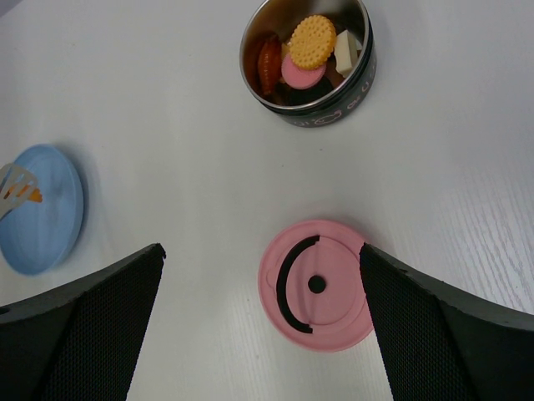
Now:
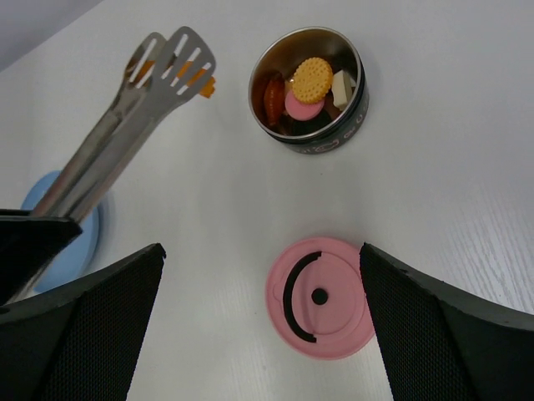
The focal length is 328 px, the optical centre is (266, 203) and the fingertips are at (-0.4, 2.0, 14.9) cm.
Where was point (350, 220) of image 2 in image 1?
[352, 201]
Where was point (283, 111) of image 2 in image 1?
[279, 78]
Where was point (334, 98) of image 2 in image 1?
[336, 63]
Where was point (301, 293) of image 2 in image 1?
[297, 280]
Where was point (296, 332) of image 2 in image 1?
[290, 322]
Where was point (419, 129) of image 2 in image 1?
[432, 98]
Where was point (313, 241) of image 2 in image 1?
[311, 224]
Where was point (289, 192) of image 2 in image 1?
[286, 169]
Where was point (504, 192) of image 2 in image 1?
[527, 172]
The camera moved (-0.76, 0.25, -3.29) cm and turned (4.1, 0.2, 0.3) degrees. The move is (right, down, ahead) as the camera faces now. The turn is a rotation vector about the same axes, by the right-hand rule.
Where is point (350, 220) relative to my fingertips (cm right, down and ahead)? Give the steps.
Same point in image 1: (352, 201)
Lens distortion: small
With the camera's turn undone = (352, 201) rotated by (-4.1, -0.2, -0.3) degrees = (351, 224)
Disparity in y = 224 - 220 = 4 px, too small to triangulate
Estimated depth ~ 34.7 cm
Right of the camera = (x - centre x) * depth / focal length = (350 - 266) * 34.7 / 328 = 8.9 cm
Down from the camera = (y - centre y) * depth / focal length = (220 - 203) * 34.7 / 328 = 1.8 cm
Offset = (right, down, depth) - fingertips = (8.9, 1.8, 34.7) - (-0.4, 2.0, 14.9) = (9.3, -0.2, 19.8) cm
Would closing now pinch that exact spot? no
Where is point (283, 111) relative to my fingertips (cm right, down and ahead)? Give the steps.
Same point in image 1: (279, 78)
Lens distortion: small
With the camera's turn undone = (279, 78) rotated by (-4.1, -0.2, -0.3) degrees = (277, 104)
Disparity in y = 104 - 111 = -7 px, too small to triangulate
Estimated depth ~ 37.2 cm
Right of the camera = (x - centre x) * depth / focal length = (283 - 266) * 37.2 / 328 = 1.9 cm
Down from the camera = (y - centre y) * depth / focal length = (111 - 203) * 37.2 / 328 = -10.4 cm
Offset = (right, down, depth) - fingertips = (1.9, -10.4, 37.2) - (-0.4, 2.0, 14.9) = (2.3, -12.4, 22.3) cm
Would closing now pinch that exact spot? no
